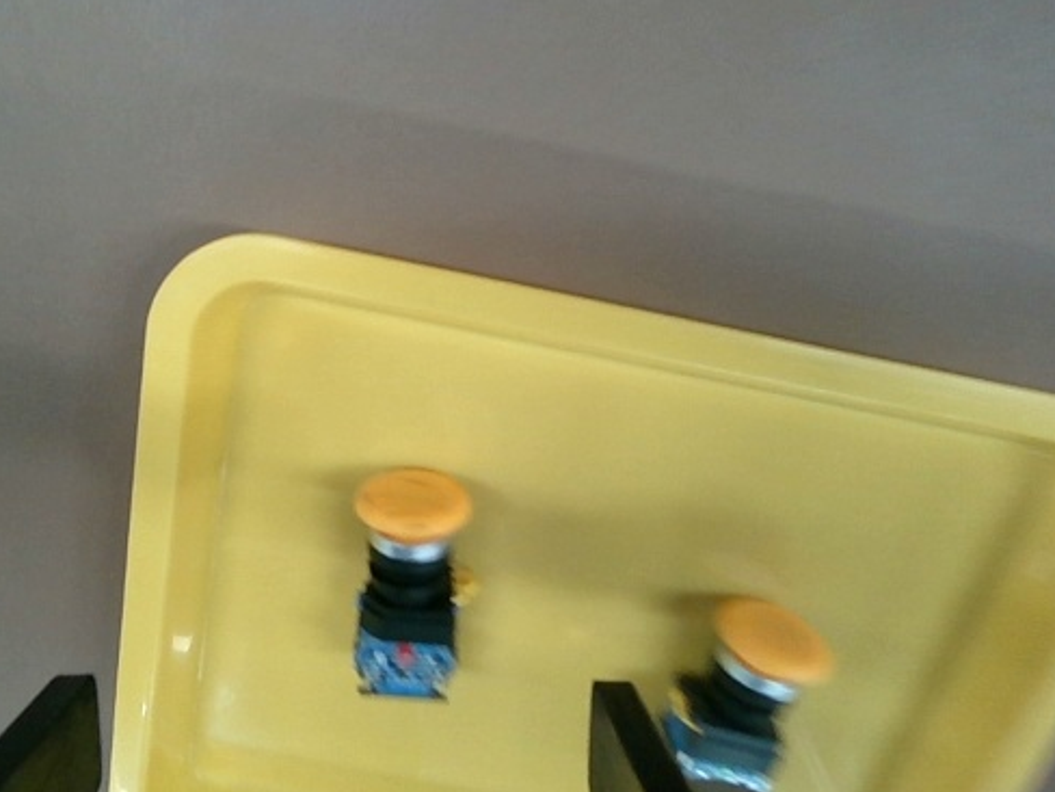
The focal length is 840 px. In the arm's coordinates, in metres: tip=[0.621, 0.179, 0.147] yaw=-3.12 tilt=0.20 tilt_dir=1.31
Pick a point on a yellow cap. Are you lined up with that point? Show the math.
Yellow cap: at (411, 507)
Spot straight below the gripper: (396, 447)
Offset right in the image ~ 0.006 m
Offset up in the image ~ -0.013 m
Image right, in the arm's axes = (cos(yaw), sin(yaw)) = (cos(-3.12), sin(-3.12)) = (-1.000, -0.022)
Image up, in the arm's axes = (-sin(yaw), cos(yaw)) = (0.022, -1.000)
Move = offset right * image right + offset up * image up = 0.006 * (-1.000, -0.022) + (-0.013) * (0.022, -1.000) = (-0.006, 0.013) m
Target = tip + move = (0.621, 0.179) + (-0.006, 0.013) = (0.615, 0.192) m
Length of the move = sqrt((-0.006)**2 + 0.013**2) = 0.014 m
Lined up (within 0.02 m)? 0.014 < 0.02, so yes
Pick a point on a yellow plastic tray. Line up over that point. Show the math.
Yellow plastic tray: at (656, 464)
Spot straight below the gripper: (396, 447)
Offset right in the image ~ 0.091 m
Offset up in the image ~ -0.006 m
Image right, in the arm's axes = (cos(yaw), sin(yaw)) = (cos(-3.12), sin(-3.12)) = (-1.000, -0.022)
Image up, in the arm's axes = (-sin(yaw), cos(yaw)) = (0.022, -1.000)
Move = offset right * image right + offset up * image up = 0.091 * (-1.000, -0.022) + (-0.006) * (0.022, -1.000) = (-0.091, 0.004) m
Target = tip + move = (0.621, 0.179) + (-0.091, 0.004) = (0.530, 0.183) m
Length of the move = sqrt((-0.091)**2 + 0.004**2) = 0.091 m
Lined up already (within 0.02 m)? 0.091 >= 0.02, so no
